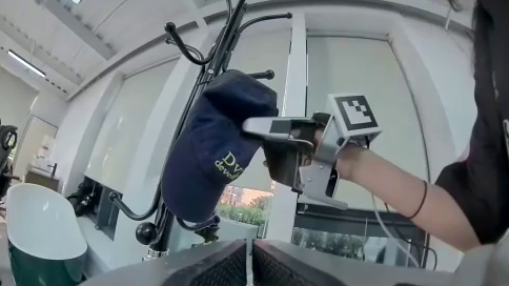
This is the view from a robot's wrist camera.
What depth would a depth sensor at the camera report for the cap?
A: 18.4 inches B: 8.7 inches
B

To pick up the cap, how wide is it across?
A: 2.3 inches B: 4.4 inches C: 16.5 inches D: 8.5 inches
B

